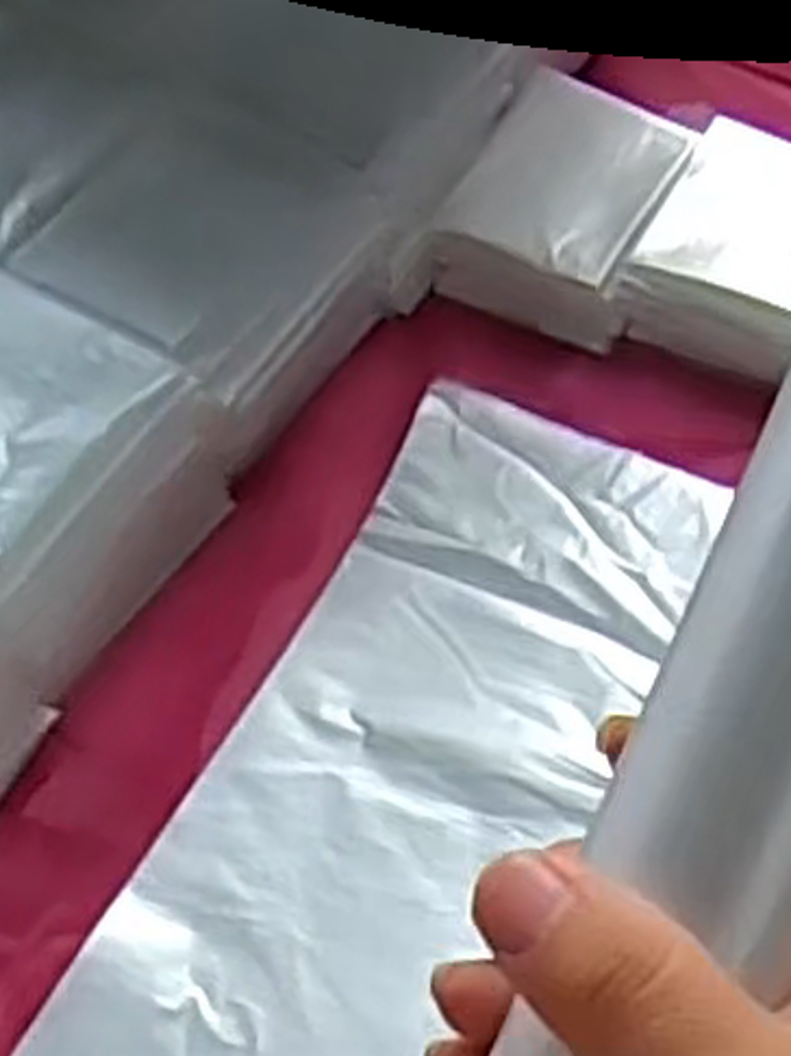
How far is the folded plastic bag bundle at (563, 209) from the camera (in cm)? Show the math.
Opposite edges: (599, 89), (508, 320)
Actual size: about 8.5 cm
Apparent size = sqrt((599 - 508)^2 + (320 - 89)^2) = 248 px
Focal length: about 1530 px
Distance = focal length * actual size / apparent size = 1530 * 8.5 / 248 = 52.4 cm
